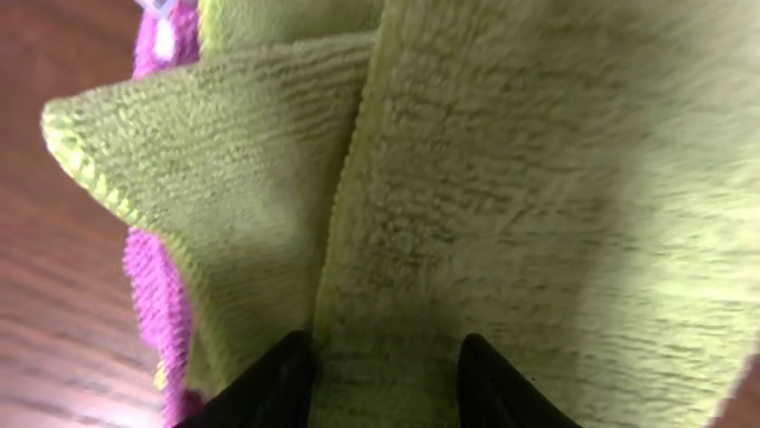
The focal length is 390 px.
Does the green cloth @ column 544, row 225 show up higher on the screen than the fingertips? Yes.
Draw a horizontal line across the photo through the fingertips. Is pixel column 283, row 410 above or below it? Below.
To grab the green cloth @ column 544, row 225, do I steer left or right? Right.
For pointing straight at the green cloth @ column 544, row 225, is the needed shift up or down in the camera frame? Up.
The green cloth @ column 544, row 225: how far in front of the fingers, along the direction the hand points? 1.3 cm.
